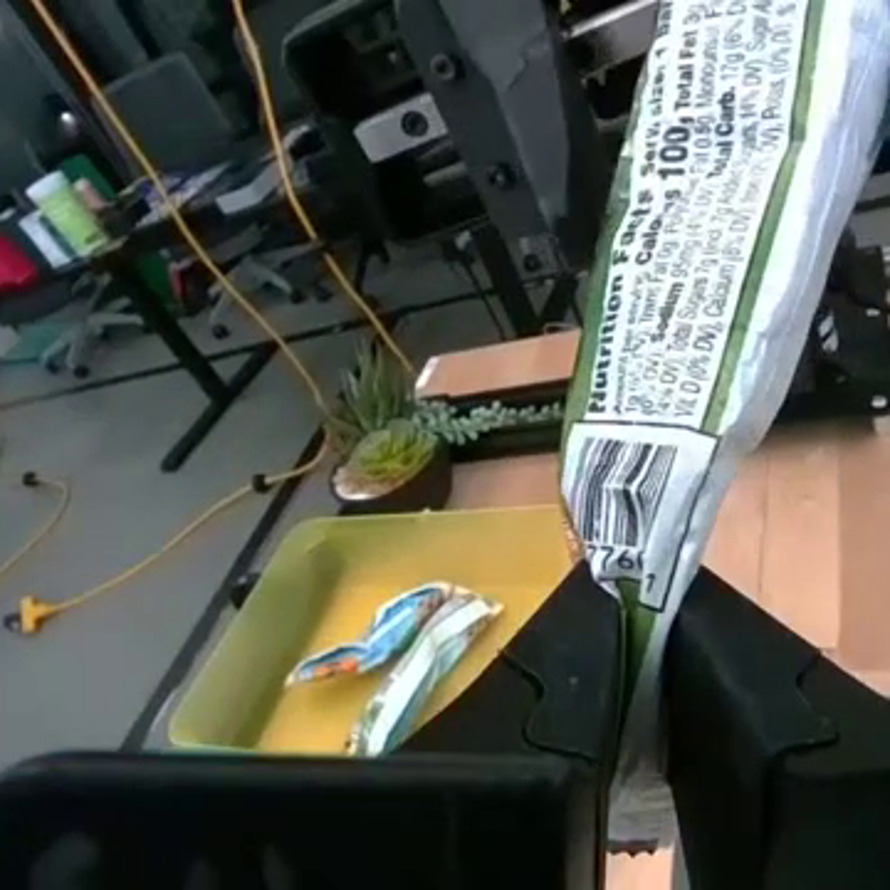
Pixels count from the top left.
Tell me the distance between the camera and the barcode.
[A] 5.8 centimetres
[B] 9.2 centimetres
B
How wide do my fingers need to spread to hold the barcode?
1.0 centimetres
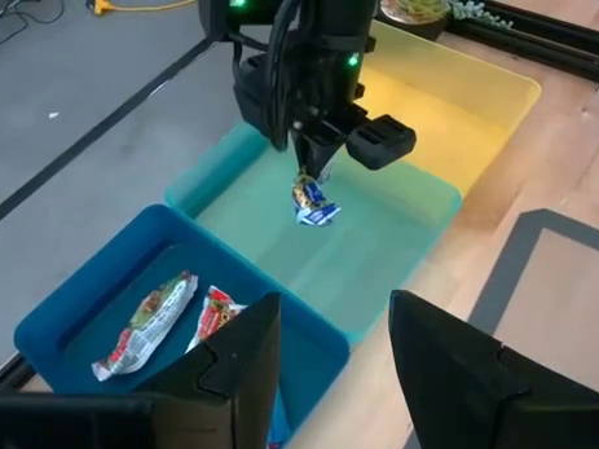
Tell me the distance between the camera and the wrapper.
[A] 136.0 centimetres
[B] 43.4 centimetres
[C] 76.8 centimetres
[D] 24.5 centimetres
B
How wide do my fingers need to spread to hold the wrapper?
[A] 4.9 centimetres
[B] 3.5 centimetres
B
